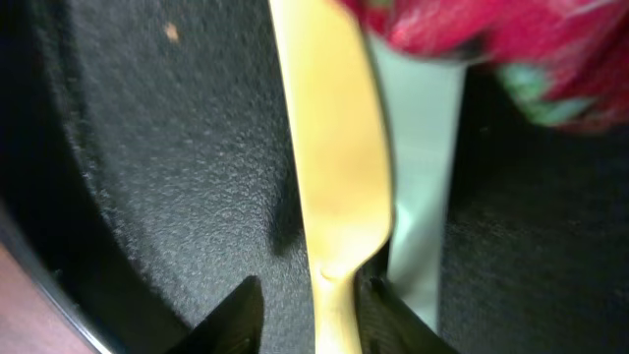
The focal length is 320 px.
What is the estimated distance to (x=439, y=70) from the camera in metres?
0.07

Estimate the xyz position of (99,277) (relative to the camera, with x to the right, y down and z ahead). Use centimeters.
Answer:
(-7.1, 3.4, 10.5)

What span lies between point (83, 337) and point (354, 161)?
10.6cm

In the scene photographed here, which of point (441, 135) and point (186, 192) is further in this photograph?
point (186, 192)

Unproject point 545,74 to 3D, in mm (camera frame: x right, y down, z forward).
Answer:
(47, -20, 63)

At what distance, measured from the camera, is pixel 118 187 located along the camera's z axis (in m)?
0.10

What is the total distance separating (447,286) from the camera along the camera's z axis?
0.10 metres

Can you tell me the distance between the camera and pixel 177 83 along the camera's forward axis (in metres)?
0.08

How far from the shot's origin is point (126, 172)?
0.10m

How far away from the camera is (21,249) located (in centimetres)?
9.0

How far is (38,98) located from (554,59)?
126mm

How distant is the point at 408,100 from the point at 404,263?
4.7 cm

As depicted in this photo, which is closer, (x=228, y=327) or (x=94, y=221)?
(x=228, y=327)

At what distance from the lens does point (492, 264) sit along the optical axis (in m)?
0.10

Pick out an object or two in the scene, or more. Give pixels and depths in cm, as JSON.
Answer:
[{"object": "yellow spoon", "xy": [329, 177], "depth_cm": 7.9}, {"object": "mint green spoon", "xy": [423, 177], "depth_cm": 7.8}, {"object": "red wrapper", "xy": [491, 49], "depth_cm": 6.2}]

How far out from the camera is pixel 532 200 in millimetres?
84

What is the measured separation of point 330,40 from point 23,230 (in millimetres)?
99
